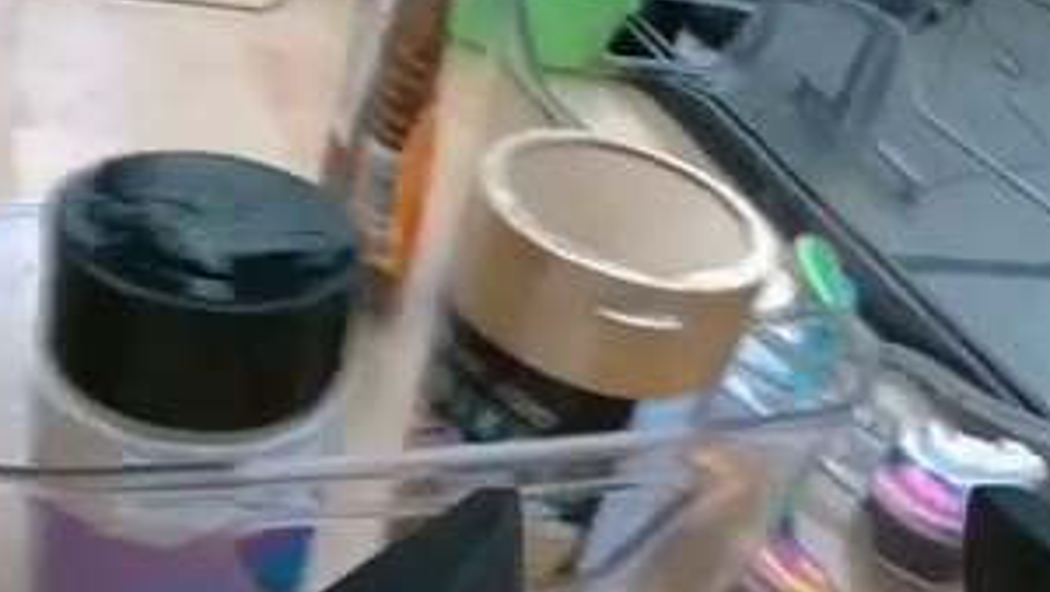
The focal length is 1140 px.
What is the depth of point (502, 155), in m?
0.211
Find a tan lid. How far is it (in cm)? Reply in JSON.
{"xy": [614, 257], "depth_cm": 20.8}
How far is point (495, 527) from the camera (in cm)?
9.3
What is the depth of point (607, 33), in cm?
59.4
